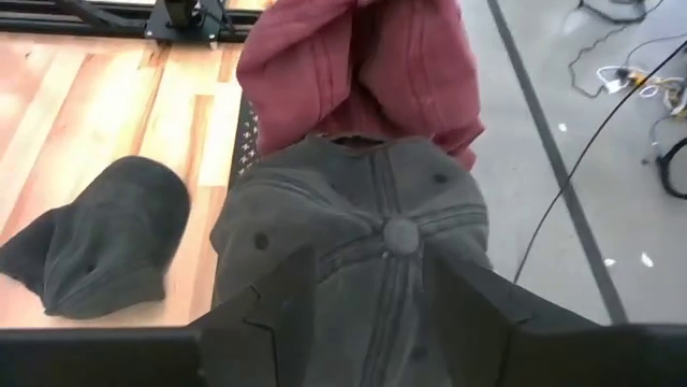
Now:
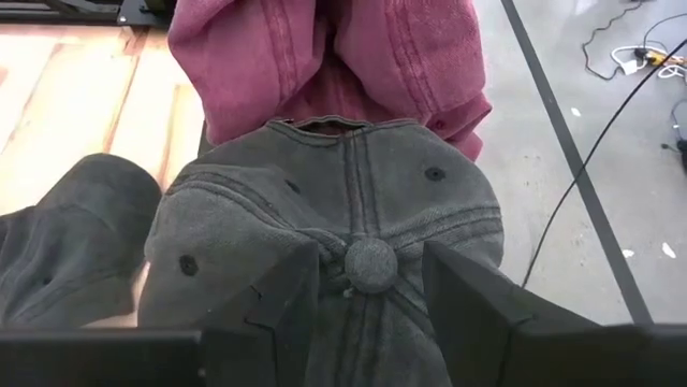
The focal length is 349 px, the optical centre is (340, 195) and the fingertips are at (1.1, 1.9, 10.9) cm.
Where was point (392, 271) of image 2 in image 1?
[416, 240]
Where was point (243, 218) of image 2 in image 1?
[306, 205]
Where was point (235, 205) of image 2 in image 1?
[299, 196]
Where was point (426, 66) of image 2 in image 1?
[435, 97]
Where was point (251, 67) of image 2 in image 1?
[299, 93]
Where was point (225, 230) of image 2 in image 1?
[292, 214]
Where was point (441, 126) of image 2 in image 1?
[444, 141]
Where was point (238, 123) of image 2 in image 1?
[285, 135]
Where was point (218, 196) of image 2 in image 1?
[284, 190]
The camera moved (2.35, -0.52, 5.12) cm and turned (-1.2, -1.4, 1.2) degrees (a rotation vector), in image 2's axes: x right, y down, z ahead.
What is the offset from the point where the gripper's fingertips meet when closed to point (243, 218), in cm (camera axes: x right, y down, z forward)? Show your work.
In image 1: (306, 205)
Lens distortion: small
Corrected for the turn = (306, 205) rotated by (1.2, 1.4, -1.2) degrees = (315, 198)
Disparity in x = 315 - 243 = 72 px
Pixels from centre = 315 - 340 = -25 px
Depth = (focal length * move right - pixels from centre * move ahead) / disparity = (349 * 2.35 - (-25) * 5.12) / 72 = (820.15 - (-128)) / 72 = 948.15 / 72 = 13.2 cm
Right of the camera = (x - centre x) * depth / focal length = (243 - 340) * 13.2 / 349 = -3.7 cm
Down from the camera = (y - centre y) * depth / focal length = (218 - 195) * 13.2 / 349 = 0.9 cm
From the fingertips = (right, down, depth) - fingertips = (-3.7, 0.9, 13.2) - (1.1, 1.9, 10.9) = (-4.8, -1.0, 2.3) cm
If I closed now, would that point be between the fingertips? no
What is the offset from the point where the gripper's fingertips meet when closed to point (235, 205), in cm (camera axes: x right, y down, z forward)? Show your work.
In image 1: (299, 196)
Lens distortion: small
Corrected for the turn = (299, 196) rotated by (1.2, 1.4, -1.2) degrees = (308, 189)
Disparity in x = 308 - 235 = 73 px
Pixels from centre = 308 - 340 = -32 px
Depth = (focal length * move right - pixels from centre * move ahead) / disparity = (349 * 2.35 - (-32) * 5.12) / 73 = (820.15 - (-163.84)) / 73 = 983.99 / 73 = 13.5 cm
Right of the camera = (x - centre x) * depth / focal length = (235 - 340) * 13.5 / 349 = -4.1 cm
Down from the camera = (y - centre y) * depth / focal length = (205 - 195) * 13.5 / 349 = 0.4 cm
From the fingertips = (right, down, depth) - fingertips = (-4.1, 0.4, 13.5) - (1.1, 1.9, 10.9) = (-5.2, -1.5, 2.6) cm
If I closed now, would that point be between the fingertips? no
